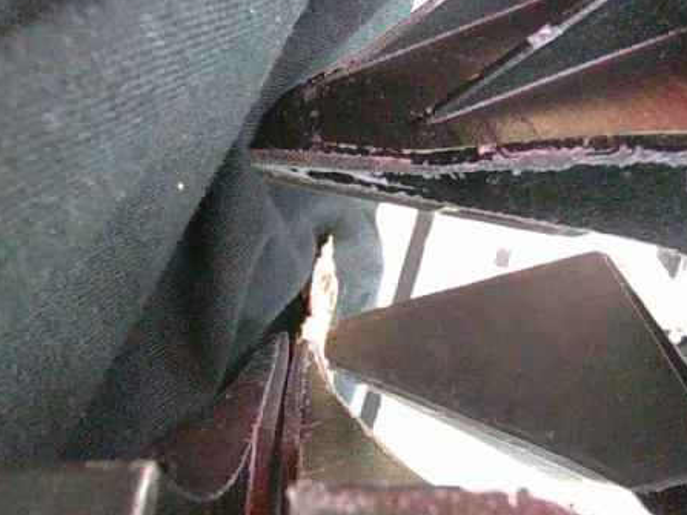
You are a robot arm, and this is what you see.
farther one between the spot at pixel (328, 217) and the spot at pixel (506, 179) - the spot at pixel (328, 217)
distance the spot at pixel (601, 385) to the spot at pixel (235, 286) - 0.09 metres
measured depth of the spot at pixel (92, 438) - 0.07 metres
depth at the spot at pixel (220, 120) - 0.06 metres
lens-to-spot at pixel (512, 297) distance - 0.15 metres
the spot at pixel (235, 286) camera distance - 0.09 metres
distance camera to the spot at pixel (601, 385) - 0.13 metres
